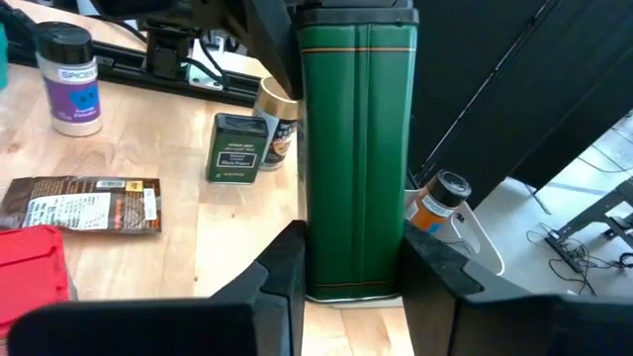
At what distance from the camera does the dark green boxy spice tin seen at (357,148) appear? 0.083 m
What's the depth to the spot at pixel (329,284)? 0.091 m
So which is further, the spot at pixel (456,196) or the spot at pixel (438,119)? the spot at pixel (438,119)
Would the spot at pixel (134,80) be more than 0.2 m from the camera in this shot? yes
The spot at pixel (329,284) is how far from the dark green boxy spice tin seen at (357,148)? 0.039 m
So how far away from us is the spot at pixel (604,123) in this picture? 2.168 m
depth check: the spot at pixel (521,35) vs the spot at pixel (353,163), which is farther the spot at pixel (521,35)
